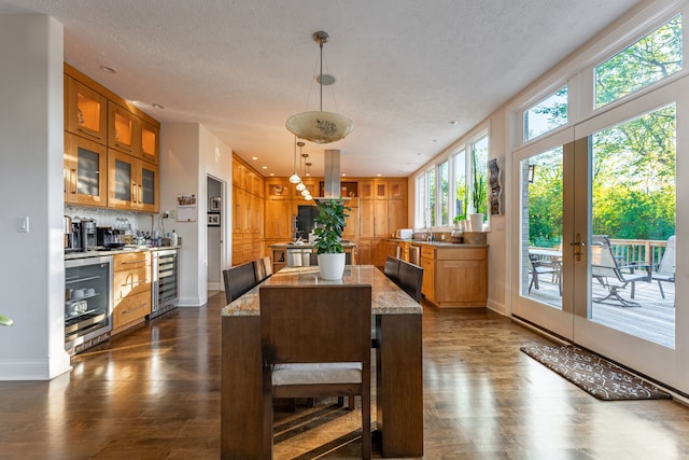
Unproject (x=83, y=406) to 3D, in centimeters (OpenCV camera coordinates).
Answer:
(-161, 109, 202)

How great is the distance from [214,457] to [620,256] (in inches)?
122

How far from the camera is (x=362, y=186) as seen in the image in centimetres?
941

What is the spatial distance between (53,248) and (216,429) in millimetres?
1917

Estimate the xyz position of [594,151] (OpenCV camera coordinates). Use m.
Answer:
(2.13, -0.67, 2.79)

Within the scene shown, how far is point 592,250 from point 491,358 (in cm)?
128

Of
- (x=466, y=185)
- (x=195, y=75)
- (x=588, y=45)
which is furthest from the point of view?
(x=466, y=185)

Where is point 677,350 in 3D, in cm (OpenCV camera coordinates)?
(212, 77, 208)

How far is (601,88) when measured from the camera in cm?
276

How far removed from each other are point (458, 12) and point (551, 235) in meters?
2.33

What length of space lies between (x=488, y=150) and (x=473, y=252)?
1476 mm

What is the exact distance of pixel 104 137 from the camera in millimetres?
3568

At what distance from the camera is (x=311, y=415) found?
6.33 ft

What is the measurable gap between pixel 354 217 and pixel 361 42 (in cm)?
677

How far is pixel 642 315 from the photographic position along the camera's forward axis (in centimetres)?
241

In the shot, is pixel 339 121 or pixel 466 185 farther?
pixel 466 185

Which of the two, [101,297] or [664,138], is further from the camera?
[101,297]

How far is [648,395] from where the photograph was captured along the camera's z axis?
2086mm

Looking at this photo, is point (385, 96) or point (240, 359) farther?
point (385, 96)

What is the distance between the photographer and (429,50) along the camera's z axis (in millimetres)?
2844

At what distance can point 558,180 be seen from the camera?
129 inches

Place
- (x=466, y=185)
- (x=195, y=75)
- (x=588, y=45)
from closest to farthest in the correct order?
1. (x=588, y=45)
2. (x=195, y=75)
3. (x=466, y=185)

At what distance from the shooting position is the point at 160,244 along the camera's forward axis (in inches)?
176
